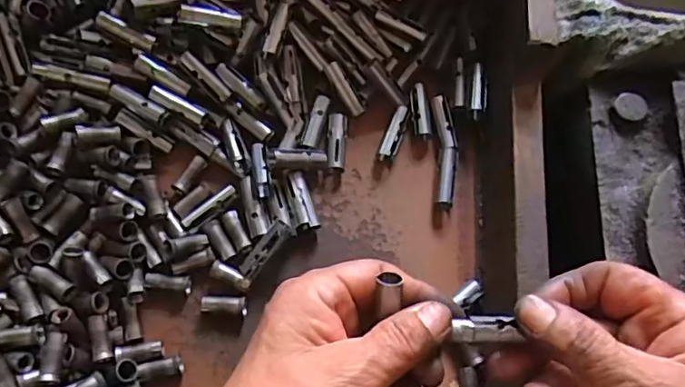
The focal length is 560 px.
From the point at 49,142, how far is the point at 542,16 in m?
0.284

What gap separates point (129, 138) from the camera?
329mm

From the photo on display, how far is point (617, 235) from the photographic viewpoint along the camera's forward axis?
0.320 m

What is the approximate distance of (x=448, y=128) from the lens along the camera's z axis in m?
0.360

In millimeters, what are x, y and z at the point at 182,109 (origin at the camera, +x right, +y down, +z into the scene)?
(-97, -51, 340)

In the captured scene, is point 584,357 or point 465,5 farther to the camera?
point 465,5

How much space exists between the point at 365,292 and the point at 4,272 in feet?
0.651

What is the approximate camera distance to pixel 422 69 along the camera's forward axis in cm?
37.8

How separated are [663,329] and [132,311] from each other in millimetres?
259

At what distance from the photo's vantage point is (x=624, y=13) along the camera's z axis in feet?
1.134

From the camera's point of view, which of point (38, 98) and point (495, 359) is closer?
point (495, 359)

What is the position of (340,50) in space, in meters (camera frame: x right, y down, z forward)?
(-0.001, -0.092, 0.363)

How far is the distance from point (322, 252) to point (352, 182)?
4.9cm

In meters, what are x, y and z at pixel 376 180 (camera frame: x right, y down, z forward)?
(0.022, -0.008, 0.356)

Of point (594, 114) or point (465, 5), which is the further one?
point (465, 5)

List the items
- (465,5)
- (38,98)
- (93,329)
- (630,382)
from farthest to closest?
(465,5) → (38,98) → (93,329) → (630,382)

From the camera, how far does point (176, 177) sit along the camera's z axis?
345 mm

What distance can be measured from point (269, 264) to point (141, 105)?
0.402 ft

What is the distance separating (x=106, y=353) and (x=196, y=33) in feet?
0.641

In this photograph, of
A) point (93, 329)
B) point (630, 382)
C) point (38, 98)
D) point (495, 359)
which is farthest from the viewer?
point (38, 98)

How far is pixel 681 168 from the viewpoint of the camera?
0.315 m

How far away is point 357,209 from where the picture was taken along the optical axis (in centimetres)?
34.9

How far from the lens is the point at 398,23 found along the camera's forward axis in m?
0.371
